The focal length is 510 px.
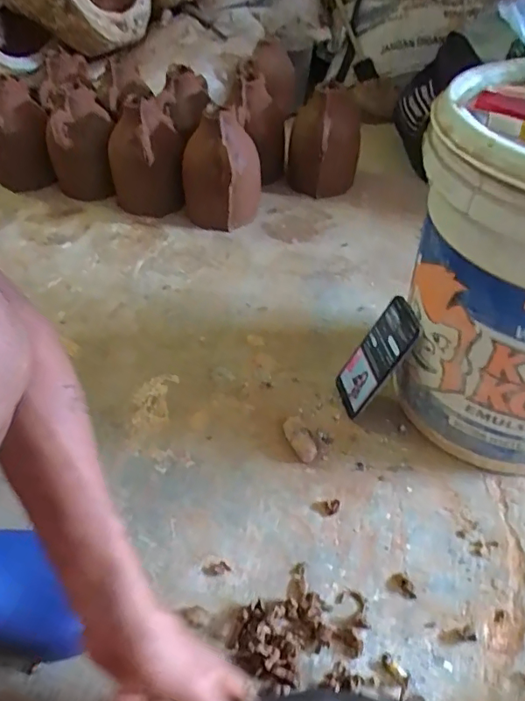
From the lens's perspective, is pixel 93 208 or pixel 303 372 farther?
pixel 93 208

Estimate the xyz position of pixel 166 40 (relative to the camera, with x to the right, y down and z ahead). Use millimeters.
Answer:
(-241, -779, 1275)

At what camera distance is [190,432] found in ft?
2.137

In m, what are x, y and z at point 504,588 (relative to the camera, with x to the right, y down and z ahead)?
(0.250, 0.246, 0.524)

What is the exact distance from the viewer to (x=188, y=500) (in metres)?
0.584

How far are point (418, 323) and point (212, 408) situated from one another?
0.934ft

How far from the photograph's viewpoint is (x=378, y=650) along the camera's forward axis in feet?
1.576

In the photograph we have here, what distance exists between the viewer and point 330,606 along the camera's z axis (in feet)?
1.672

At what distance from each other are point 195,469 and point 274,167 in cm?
72.9

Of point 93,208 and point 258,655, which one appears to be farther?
point 93,208

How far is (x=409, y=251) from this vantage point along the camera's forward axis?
3.026 feet

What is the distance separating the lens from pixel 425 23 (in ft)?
4.165

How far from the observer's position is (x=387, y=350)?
0.620 metres

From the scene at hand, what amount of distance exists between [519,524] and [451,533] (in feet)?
0.263

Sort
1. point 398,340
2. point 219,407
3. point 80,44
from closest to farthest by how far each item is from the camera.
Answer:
point 398,340 → point 219,407 → point 80,44

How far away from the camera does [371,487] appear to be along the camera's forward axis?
23.77 inches

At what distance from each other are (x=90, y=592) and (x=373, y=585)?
11.76 inches

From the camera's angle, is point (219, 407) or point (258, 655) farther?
point (219, 407)

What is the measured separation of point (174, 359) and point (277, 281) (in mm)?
240

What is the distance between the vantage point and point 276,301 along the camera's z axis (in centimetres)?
84.2

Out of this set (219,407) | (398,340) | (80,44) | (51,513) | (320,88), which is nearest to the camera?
(51,513)

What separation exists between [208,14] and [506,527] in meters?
1.482

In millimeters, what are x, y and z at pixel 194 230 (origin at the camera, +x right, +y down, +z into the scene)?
(-132, -234, 983)
